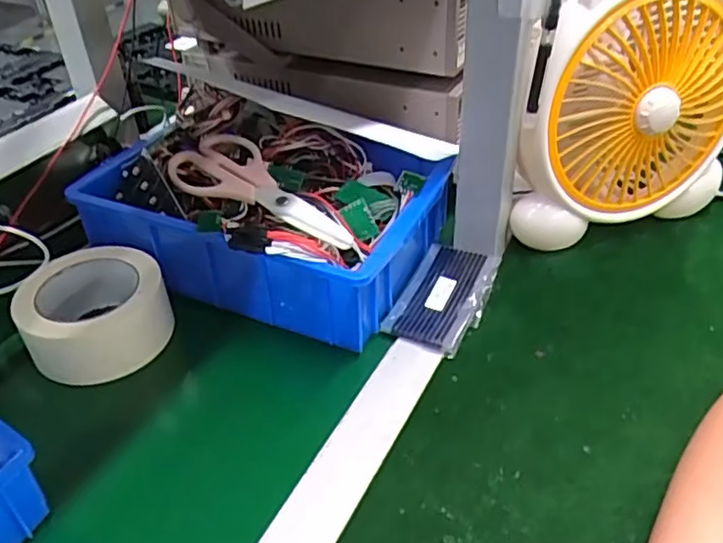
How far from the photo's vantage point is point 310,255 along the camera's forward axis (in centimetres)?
46.6

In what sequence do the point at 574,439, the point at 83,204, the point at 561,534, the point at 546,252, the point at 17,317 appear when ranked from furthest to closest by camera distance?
the point at 546,252
the point at 83,204
the point at 17,317
the point at 574,439
the point at 561,534

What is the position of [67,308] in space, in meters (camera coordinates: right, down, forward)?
(-0.246, 0.031, 0.546)

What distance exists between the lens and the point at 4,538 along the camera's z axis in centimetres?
38.3

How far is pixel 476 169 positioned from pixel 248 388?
0.263 metres

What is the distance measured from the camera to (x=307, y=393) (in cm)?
49.1

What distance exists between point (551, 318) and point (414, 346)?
4.69 inches

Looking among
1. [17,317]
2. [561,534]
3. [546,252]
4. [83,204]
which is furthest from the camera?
[546,252]

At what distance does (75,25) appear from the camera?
2.094ft

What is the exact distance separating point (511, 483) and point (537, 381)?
3.60 inches

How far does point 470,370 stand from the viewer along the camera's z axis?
0.488m

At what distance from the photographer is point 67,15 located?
2.073 ft

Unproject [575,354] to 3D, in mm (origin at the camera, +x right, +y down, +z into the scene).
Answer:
(165, 64, 503)

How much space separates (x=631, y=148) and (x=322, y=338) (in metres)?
0.312

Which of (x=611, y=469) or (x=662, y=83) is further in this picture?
(x=662, y=83)

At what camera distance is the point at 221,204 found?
54.1 cm

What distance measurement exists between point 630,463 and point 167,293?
0.371 meters

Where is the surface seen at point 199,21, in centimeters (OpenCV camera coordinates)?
(-16.7, -25.9, 67.6)

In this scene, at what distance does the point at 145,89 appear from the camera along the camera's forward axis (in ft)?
2.922

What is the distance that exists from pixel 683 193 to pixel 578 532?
1.190 ft

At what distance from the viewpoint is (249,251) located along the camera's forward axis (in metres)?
0.473

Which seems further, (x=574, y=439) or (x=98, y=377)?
(x=98, y=377)

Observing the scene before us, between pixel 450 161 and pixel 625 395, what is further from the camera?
pixel 450 161
